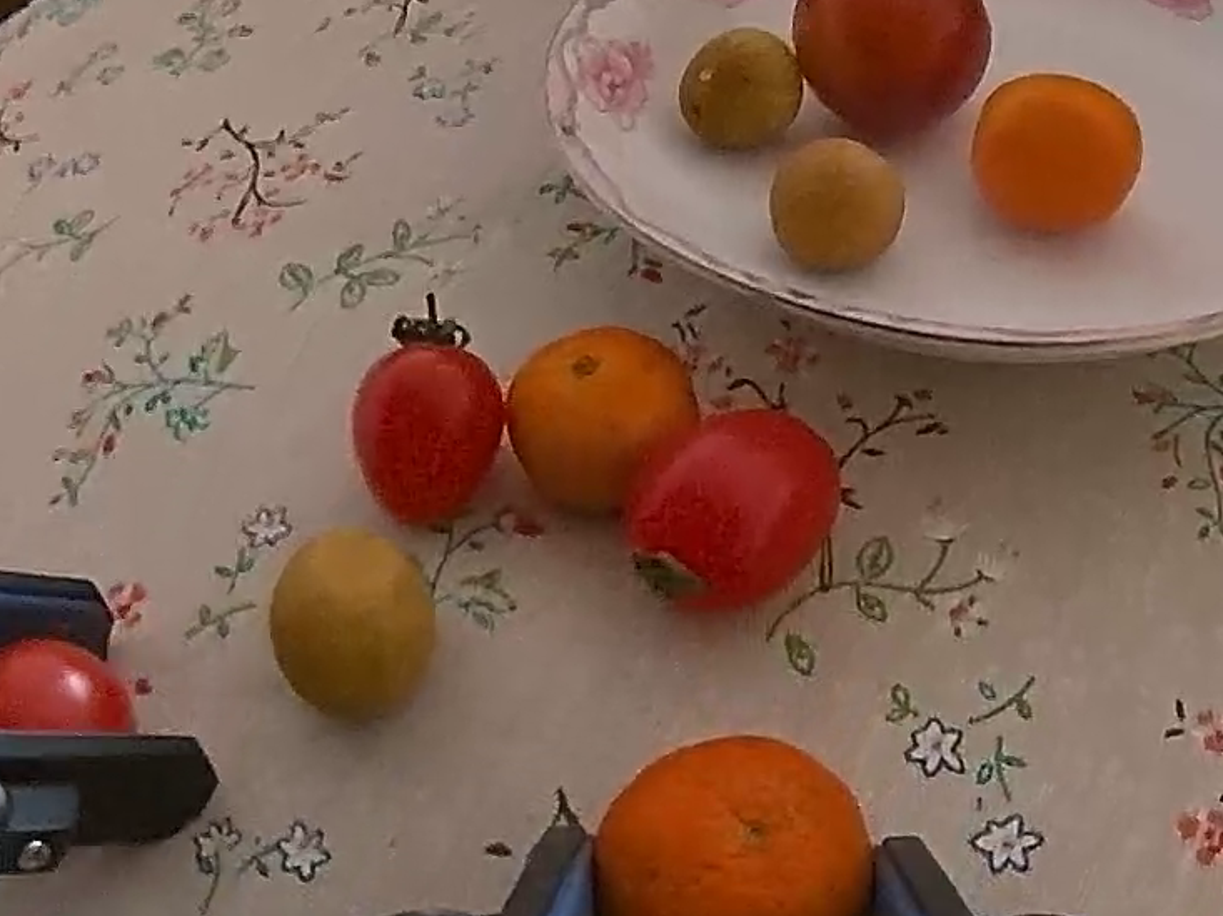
Looking at the frame, which way is the small red tomato at <729, 513> from the orange at <738, 851>, up or down? up
Hey, can you tell me if the small red tomato at <729, 513> is narrower than 5.2 cm? yep
